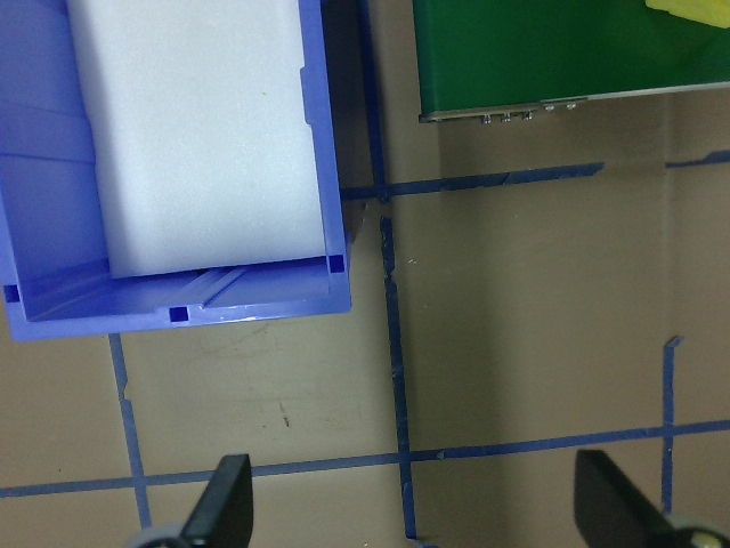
Question: Which is nearer in depth, point [384, 451] or point [126, 198]?
a. point [384, 451]
b. point [126, 198]
Answer: b

Question: point [406, 414] further from lens than point [603, 464]
a. Yes
b. No
Answer: a

Question: Measure how much further back point [594, 413] is relative to point [59, 56].
a. 16.0 cm
b. 10.5 cm
Answer: b

Question: How far is point [384, 451] away from point [406, 414]?
a. 4.0 cm
b. 8.2 cm
Answer: a

Question: Check whether the distance from the camera to point [327, 332] exceeds 19 cm.
a. No
b. Yes
Answer: b

Question: For the log: distance between point [594, 413] and point [126, 198]?
a. 27.2 cm
b. 17.0 cm
c. 69.5 cm
d. 43.5 cm
Answer: d

